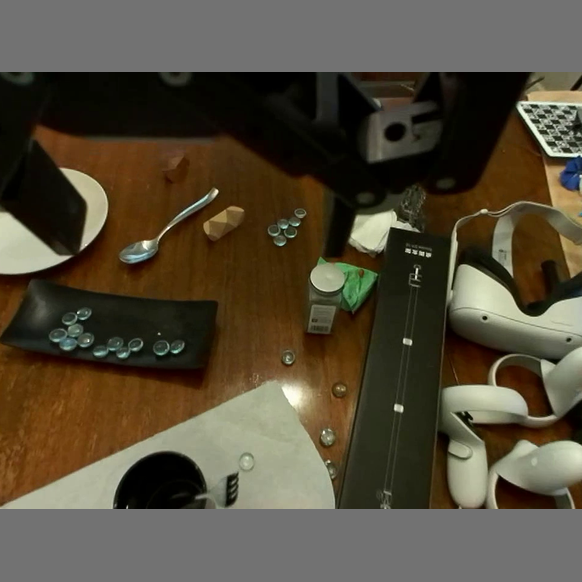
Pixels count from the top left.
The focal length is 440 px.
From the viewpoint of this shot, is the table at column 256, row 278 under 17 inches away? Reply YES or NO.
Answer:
NO
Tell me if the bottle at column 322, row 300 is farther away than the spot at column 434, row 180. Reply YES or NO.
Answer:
YES
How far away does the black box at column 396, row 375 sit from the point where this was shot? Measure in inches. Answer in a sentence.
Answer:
The camera sees the black box at column 396, row 375 at a depth of 19.9 inches.
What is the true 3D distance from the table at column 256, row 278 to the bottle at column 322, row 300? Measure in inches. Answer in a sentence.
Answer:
The vector from the table at column 256, row 278 to the bottle at column 322, row 300 has a length of 6.1 inches.
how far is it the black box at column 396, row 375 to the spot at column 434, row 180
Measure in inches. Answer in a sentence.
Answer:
Measured in 3D, the distance from the black box at column 396, row 375 to the spot at column 434, row 180 is 16.8 inches.
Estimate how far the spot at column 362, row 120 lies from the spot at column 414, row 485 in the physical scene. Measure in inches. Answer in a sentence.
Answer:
Between the spot at column 414, row 485 and the spot at column 362, row 120, the distance is 16.4 inches.
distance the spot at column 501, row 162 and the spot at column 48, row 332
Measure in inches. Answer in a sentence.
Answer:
The segment joining the spot at column 501, row 162 and the spot at column 48, row 332 has a length of 31.8 inches.
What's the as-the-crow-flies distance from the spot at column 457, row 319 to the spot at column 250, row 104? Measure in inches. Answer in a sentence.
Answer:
A string stretched from the spot at column 457, row 319 to the spot at column 250, row 104 would measure 21.2 inches.
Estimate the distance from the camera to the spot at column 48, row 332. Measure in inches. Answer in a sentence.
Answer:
From where the picture was taken, the spot at column 48, row 332 is about 22.4 inches away.
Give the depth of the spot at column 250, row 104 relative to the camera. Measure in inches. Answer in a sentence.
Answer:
From the viewpoint of this photo, the spot at column 250, row 104 is 3.0 inches away.
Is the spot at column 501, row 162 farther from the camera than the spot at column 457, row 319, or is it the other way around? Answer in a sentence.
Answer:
When the spot at column 501, row 162 and the spot at column 457, row 319 are compared by camera distance, the farther is the spot at column 501, row 162.
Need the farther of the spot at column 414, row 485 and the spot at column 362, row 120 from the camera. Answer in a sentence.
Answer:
Depth comparison of the spot at column 414, row 485 and the spot at column 362, row 120: the farther is the spot at column 414, row 485.
